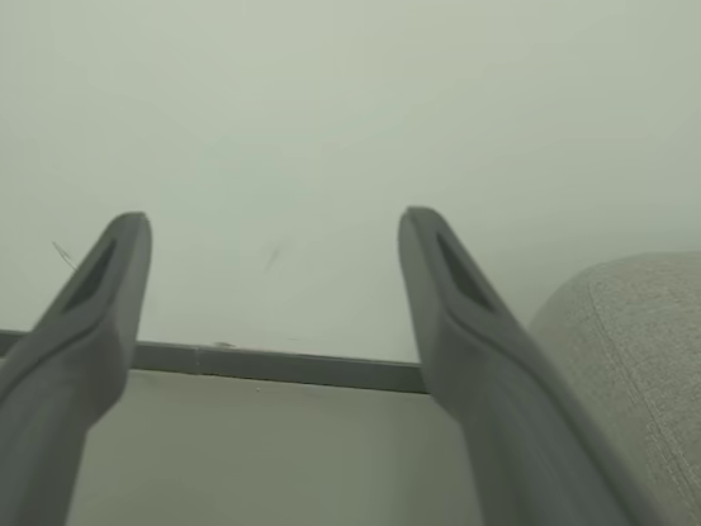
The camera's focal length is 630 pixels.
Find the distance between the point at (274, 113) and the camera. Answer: 664 mm
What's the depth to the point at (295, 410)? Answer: 829 mm
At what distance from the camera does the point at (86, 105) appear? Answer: 661 mm
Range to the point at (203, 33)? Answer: 619 mm
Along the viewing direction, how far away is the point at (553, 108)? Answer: 655 mm
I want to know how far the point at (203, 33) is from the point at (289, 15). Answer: 90 mm
